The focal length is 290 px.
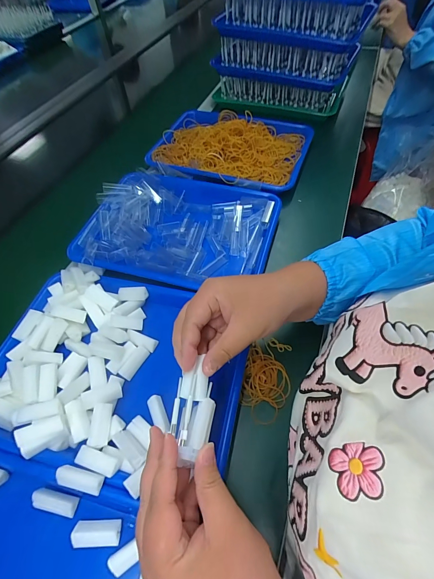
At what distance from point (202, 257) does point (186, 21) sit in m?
1.588

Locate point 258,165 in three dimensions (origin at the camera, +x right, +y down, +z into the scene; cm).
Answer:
(8.6, -26.0, 61.0)

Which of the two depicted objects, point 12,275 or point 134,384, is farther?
point 12,275

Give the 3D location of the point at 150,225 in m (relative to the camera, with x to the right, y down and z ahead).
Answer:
(-0.122, -0.118, 0.538)

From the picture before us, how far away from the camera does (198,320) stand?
285 millimetres

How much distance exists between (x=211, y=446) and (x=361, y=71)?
3.840 ft

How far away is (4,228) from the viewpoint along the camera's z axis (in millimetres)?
1819

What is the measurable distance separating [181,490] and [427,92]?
142.9 cm

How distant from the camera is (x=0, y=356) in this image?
0.379m

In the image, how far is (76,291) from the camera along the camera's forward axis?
1.374 feet

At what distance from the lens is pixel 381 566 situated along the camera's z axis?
0.149 m

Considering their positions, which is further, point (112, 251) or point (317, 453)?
point (112, 251)

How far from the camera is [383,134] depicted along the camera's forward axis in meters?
1.186

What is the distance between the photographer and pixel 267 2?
572mm

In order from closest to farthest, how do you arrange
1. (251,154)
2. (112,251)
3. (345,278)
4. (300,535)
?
1. (300,535)
2. (345,278)
3. (112,251)
4. (251,154)

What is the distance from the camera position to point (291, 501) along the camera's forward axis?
235mm

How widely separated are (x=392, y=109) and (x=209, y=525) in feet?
4.620

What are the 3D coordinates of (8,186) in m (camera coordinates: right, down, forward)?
(-1.196, -0.589, 1.667)

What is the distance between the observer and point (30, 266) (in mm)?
2062

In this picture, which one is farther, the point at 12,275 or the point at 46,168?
the point at 12,275

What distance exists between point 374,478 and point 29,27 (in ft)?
5.210

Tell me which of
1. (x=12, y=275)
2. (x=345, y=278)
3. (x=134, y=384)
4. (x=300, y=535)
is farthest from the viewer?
(x=12, y=275)

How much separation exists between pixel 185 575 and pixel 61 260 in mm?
2349
